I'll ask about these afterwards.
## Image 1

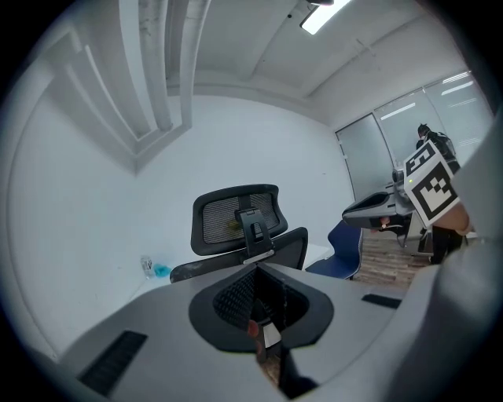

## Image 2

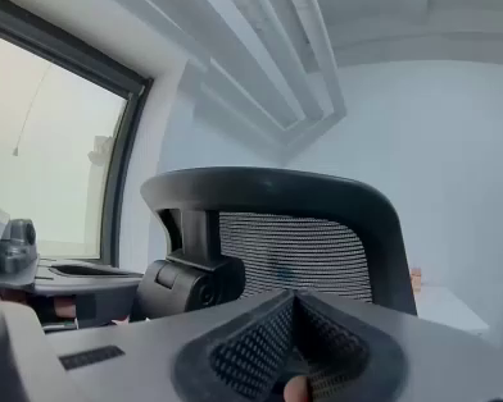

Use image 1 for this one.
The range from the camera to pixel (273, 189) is 36.9 cm.
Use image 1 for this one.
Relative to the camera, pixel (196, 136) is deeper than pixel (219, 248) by 63.8 cm.
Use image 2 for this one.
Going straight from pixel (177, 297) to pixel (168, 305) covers 1.2 cm.
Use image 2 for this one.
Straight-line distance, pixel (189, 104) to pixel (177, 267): 76.1 cm.
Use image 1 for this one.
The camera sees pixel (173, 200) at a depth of 81.5 cm.
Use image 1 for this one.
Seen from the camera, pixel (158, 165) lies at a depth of 78.9 cm.
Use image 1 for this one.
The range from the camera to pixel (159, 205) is 76.6 cm.
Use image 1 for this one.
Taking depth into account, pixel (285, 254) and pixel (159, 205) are 90.7 cm apart.
